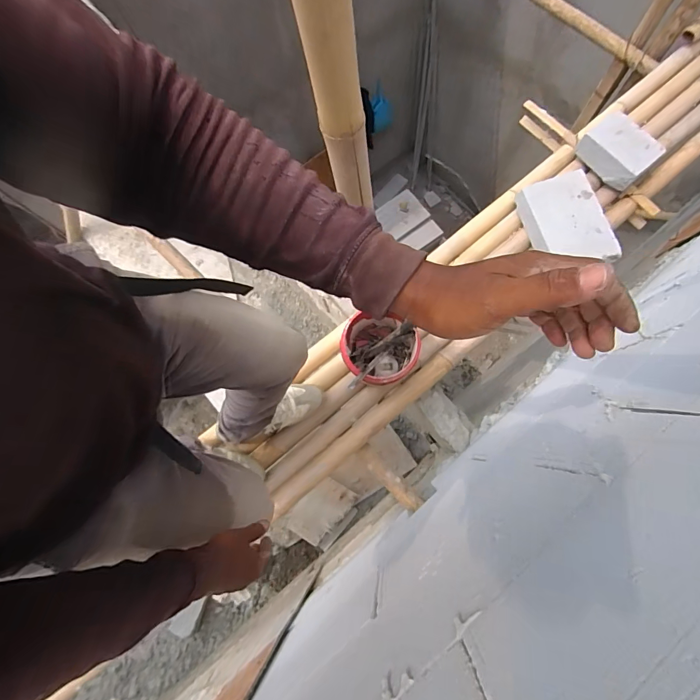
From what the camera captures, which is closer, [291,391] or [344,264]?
[344,264]

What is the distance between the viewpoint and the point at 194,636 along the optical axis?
156.2 centimetres

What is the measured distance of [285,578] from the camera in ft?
5.10

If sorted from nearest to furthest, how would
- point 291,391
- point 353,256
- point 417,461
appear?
point 353,256
point 291,391
point 417,461

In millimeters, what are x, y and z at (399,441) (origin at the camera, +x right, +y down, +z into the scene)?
(209, 383, 1640)

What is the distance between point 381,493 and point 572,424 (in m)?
1.18

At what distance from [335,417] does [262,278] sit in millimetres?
1010

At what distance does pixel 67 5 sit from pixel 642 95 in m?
1.63

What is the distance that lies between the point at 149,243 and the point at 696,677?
1549 millimetres

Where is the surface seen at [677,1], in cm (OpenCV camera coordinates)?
(105.3, -112.2, 117.3)

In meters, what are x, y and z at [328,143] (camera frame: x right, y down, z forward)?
(-0.030, -0.293, 0.558)

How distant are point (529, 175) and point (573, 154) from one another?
138 millimetres

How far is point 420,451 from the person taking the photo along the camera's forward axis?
1636mm

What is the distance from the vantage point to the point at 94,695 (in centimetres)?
153.9

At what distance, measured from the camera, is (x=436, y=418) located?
45.72 inches

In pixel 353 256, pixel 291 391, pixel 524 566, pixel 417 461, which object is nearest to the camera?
pixel 353 256

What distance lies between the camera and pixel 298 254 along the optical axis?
0.30 metres

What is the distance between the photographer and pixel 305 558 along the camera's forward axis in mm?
1575

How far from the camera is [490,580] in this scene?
1.149 ft

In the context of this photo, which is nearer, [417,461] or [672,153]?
[672,153]

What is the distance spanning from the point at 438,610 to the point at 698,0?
73.86 inches

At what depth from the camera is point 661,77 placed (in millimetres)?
1205

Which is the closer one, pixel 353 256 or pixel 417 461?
pixel 353 256
